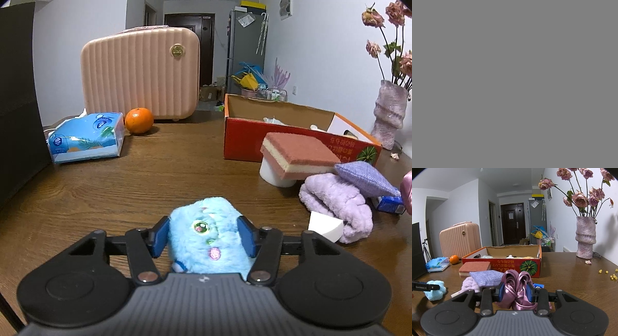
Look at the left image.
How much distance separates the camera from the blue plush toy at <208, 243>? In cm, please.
11.7cm
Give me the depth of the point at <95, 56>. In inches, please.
13.5in
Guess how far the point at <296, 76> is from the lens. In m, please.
1.540m
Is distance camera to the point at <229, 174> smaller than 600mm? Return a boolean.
true
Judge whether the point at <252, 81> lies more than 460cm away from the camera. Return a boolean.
false
